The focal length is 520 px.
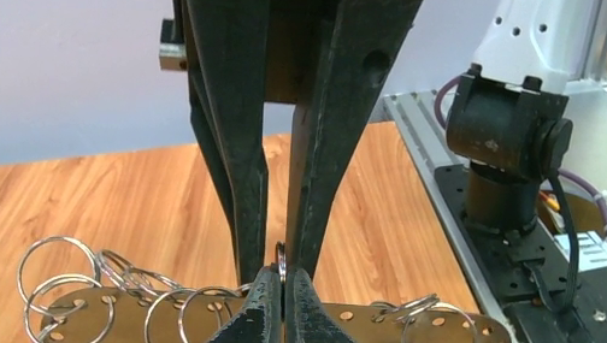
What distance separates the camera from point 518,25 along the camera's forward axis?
15.71 inches

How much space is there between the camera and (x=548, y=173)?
0.409 metres

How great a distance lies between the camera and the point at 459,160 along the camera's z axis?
1.978ft

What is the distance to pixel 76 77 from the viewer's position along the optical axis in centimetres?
71.4

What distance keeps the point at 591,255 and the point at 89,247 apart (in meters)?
0.477

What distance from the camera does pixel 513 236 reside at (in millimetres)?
468

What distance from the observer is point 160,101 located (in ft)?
2.439

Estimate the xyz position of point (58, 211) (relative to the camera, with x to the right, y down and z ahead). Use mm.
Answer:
(-282, 46, 587)

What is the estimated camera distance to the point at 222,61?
0.133m

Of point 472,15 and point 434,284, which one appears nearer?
point 434,284

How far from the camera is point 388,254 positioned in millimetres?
480

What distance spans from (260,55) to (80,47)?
644 millimetres

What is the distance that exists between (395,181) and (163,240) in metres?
0.258

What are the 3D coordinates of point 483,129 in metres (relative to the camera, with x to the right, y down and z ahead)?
(0.141, -0.032, 0.416)

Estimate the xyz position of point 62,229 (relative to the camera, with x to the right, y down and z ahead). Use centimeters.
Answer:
(-26.3, 6.3, 55.6)

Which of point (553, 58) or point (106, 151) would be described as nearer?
point (553, 58)

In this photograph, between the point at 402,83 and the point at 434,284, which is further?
the point at 402,83

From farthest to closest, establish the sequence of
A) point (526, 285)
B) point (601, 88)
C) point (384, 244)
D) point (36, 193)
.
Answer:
1. point (601, 88)
2. point (36, 193)
3. point (384, 244)
4. point (526, 285)

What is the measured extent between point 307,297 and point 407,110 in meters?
0.636

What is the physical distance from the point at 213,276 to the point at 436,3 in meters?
0.476

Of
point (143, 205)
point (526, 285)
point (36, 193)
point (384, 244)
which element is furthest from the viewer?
point (36, 193)

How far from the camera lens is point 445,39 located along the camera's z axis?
74.0 centimetres

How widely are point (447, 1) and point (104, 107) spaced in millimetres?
492
